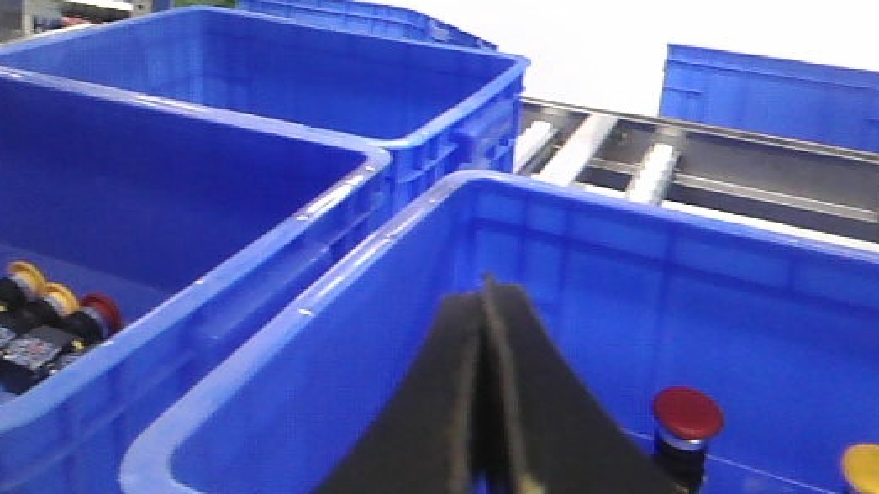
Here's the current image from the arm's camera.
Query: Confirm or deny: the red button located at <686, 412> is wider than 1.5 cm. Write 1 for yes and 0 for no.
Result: 1
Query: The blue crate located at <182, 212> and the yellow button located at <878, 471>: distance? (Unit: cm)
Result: about 47 cm
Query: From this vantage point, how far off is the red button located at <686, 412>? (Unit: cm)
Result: about 44 cm
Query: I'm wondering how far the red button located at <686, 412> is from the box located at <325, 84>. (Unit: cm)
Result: about 56 cm
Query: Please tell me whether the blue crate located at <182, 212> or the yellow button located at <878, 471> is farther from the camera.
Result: the blue crate
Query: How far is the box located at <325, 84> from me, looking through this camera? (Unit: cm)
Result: about 89 cm
